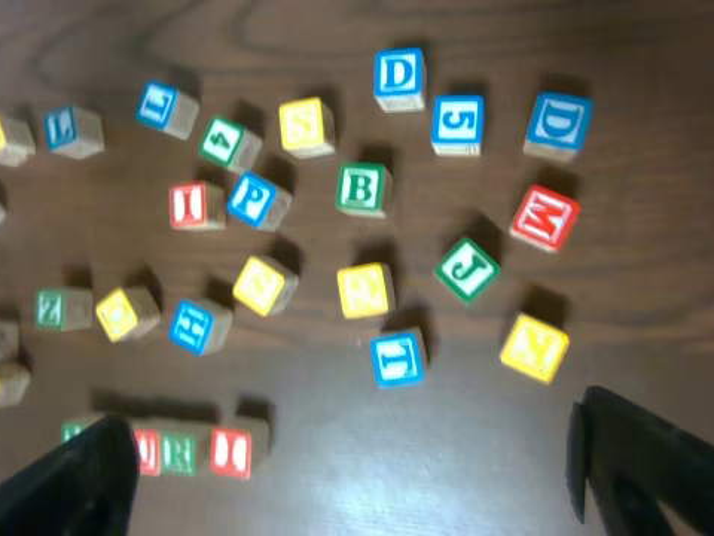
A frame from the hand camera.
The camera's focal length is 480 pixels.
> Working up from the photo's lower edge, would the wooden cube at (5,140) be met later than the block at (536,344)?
yes
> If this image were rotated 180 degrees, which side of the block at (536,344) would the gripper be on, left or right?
right
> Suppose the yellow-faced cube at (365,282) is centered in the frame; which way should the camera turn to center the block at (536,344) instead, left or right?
right
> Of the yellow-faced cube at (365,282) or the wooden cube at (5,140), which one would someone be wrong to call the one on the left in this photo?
the yellow-faced cube
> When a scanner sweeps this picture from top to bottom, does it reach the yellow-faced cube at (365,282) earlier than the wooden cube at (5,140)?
no
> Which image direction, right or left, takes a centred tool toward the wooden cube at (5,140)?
left
